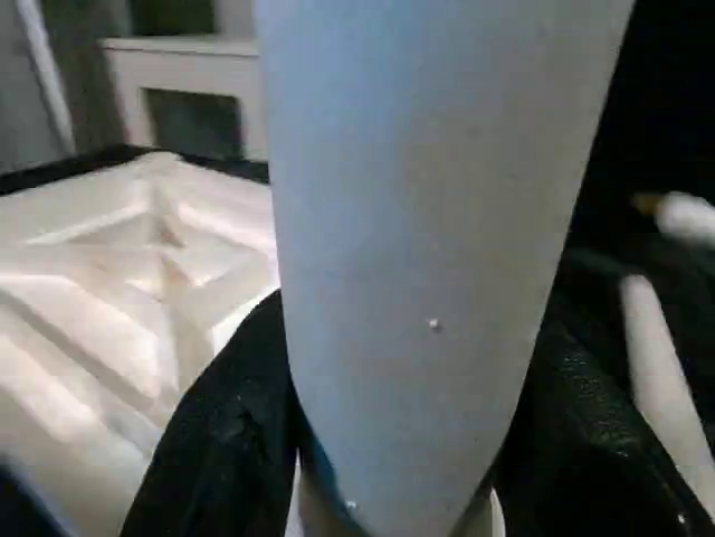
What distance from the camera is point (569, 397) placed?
65 mm

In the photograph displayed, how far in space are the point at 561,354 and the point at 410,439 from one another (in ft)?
0.094

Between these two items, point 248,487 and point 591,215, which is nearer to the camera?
point 248,487

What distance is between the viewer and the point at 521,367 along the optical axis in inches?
2.62

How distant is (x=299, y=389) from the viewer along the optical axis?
0.230 ft

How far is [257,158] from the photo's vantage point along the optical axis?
0.710 meters

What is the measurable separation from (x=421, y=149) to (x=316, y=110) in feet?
0.041

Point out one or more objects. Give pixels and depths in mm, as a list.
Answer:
- leg (436, 224): 50 mm

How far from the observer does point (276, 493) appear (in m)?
0.067

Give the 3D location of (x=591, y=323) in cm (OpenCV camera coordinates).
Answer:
(17.7, 3.8, 33.7)

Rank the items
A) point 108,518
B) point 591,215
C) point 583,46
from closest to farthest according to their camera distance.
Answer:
point 583,46 → point 108,518 → point 591,215

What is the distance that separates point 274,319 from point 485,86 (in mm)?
54

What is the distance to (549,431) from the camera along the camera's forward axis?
0.065m

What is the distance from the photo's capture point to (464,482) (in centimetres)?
7.1

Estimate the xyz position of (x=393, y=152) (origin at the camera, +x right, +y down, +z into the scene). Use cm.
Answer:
(0.4, -1.3, 4.7)

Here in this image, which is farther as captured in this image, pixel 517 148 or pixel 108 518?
pixel 108 518

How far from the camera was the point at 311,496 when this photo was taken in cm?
8.0
